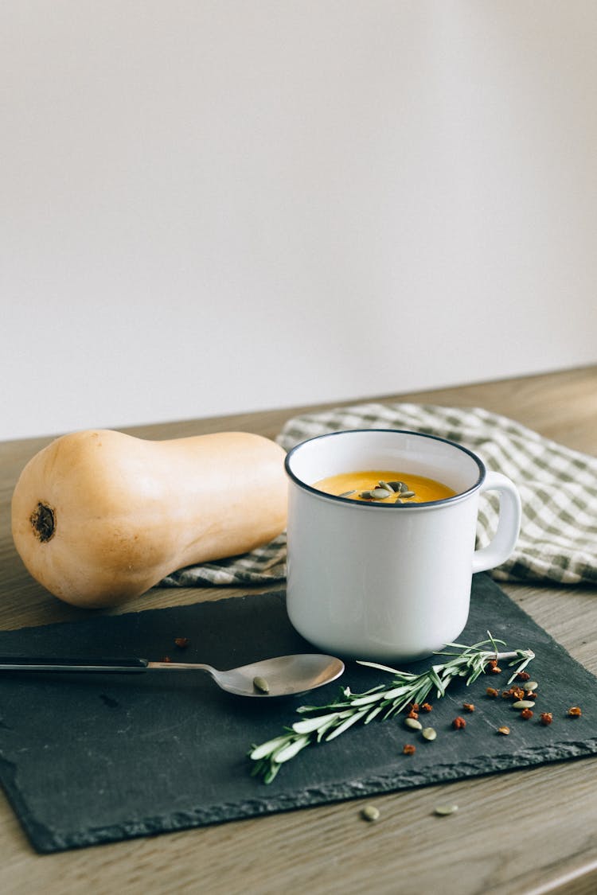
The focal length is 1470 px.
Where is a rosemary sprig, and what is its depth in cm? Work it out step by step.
Position in the image: (380, 701)
Endpoints: (249, 757), (531, 650)
Size in the image = sqrt((531 - 249)**2 + (757 - 650)**2) = 302 px
True size ~ 13.0 cm
Depth = focal length * true size / size in the image = 1470 * 13.0 / 302 = 63.3 cm
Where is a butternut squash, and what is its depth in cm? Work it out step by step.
Position in the image: (143, 507)
Endpoints: (14, 535), (286, 480)
Size in the image = sqrt((286 - 14)**2 + (535 - 480)**2) = 278 px
True size ~ 13.4 cm
Depth = focal length * true size / size in the image = 1470 * 13.4 / 278 = 70.9 cm
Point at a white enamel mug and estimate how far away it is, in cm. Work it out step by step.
Position in the image: (388, 545)
Endpoints: (325, 651), (450, 441)
Size in the image = sqrt((450 - 325)**2 + (651 - 441)**2) = 244 px
True size ~ 10.9 cm
Depth = focal length * true size / size in the image = 1470 * 10.9 / 244 = 65.7 cm
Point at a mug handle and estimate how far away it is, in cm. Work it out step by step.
Position in the image: (504, 523)
Endpoints: (493, 567), (506, 476)
Size in the image = sqrt((506 - 493)**2 + (567 - 476)**2) = 92 px
True size ~ 4.4 cm
Depth = focal length * true size / size in the image = 1470 * 4.4 / 92 = 70.3 cm
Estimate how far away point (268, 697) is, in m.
0.636
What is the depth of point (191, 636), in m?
0.689
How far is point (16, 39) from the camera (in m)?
0.898
